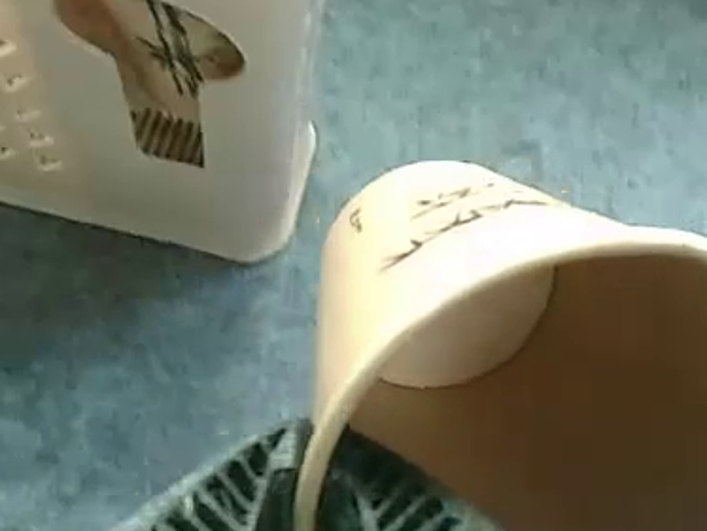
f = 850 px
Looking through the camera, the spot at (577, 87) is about 37.9 centimeters away.
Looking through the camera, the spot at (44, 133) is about 27.6 centimeters away.
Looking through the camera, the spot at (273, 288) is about 32.2 centimeters away.
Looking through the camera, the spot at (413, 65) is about 37.4 centimeters away.
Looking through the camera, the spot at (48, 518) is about 27.8 centimeters away.
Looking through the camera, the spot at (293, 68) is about 23.6 centimeters away.
